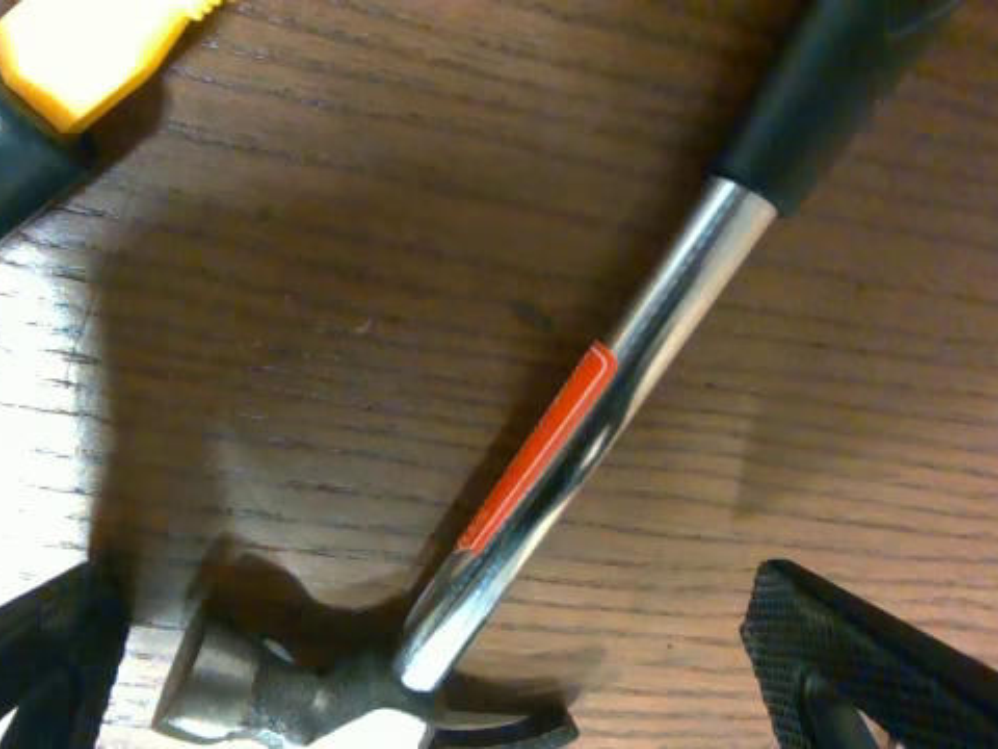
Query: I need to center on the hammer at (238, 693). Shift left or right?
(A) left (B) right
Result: A
